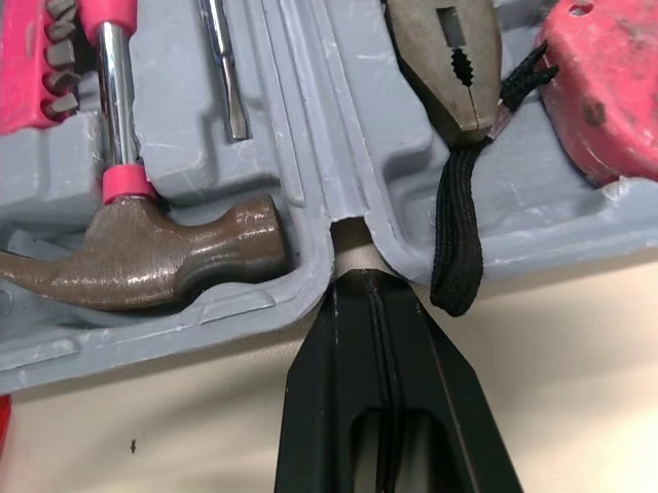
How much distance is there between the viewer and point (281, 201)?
9.8 cm

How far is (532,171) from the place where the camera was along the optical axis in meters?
0.100

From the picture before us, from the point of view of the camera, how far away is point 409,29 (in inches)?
3.87

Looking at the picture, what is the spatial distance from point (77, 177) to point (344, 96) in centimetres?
6.9

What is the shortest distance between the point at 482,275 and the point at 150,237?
7.5cm

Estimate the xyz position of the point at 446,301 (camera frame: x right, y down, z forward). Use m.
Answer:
(0.024, 0.011, 0.081)

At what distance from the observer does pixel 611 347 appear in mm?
94

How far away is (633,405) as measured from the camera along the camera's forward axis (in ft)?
0.302

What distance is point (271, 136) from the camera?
0.319ft

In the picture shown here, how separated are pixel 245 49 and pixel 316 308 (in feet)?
0.227

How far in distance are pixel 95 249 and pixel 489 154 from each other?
0.100 metres

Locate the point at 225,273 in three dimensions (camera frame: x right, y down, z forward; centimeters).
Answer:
(-2.4, 0.6, 9.0)

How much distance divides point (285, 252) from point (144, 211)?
3.6 cm

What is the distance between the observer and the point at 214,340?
87mm

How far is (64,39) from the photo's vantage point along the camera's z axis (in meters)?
0.112

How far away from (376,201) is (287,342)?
0.041m

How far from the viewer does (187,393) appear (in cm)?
10.0

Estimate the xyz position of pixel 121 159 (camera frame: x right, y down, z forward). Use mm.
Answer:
(-53, -22, 101)
